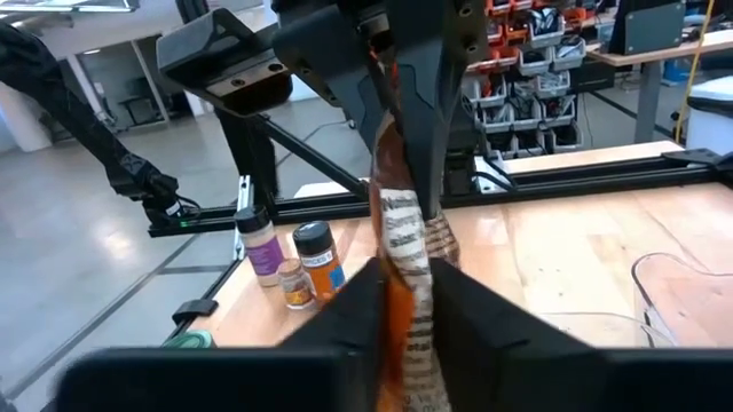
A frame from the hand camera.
The point at (439, 365) has a depth from the camera of 3.6 inches.
Comparing how far the point at (700, 362) and the point at (505, 326) are from the camera, the farther is the point at (505, 326).
Between the point at (439, 365) and the point at (505, 326), the distance is 1.3 inches.
The point at (85, 279) is farther from the camera than the point at (226, 125) by 75.7 inches.
Relative to the camera, the point at (583, 263) sits at a depth of 17.5 inches.
The point at (488, 121) is at a depth of 86.5 inches.
The distance of the point at (85, 279) from the point at (226, 125) is about 104.9 inches.
